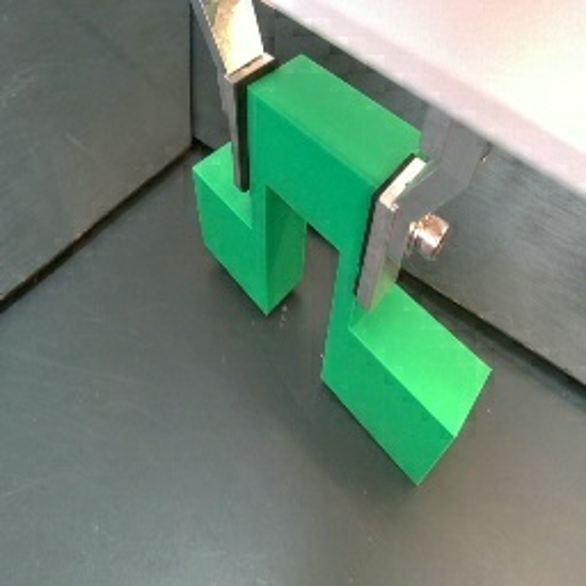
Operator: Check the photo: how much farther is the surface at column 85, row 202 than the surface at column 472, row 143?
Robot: about 0.159 m
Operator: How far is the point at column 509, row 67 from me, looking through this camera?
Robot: about 0.061 m
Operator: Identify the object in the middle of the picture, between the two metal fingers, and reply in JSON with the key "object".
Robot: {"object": "green angular block with a gap in the middle"}
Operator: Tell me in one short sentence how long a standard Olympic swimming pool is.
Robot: A standard Olympic swimming pool is 50 metres long.
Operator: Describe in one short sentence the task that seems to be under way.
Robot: A gripper seems to be grasping a green block in a dark bin or corner.
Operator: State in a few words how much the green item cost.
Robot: Can't tell from the photo.
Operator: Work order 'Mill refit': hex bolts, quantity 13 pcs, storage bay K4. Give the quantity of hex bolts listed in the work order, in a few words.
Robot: 13 pcs
